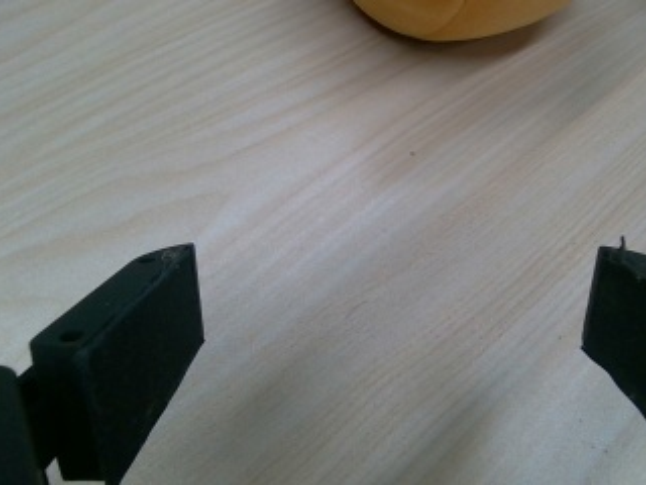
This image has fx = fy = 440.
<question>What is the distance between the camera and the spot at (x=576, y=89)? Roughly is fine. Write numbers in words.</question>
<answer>seven inches</answer>
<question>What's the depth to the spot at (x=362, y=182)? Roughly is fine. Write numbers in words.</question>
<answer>six inches</answer>
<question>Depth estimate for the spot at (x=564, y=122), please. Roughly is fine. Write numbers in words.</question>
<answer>seven inches</answer>
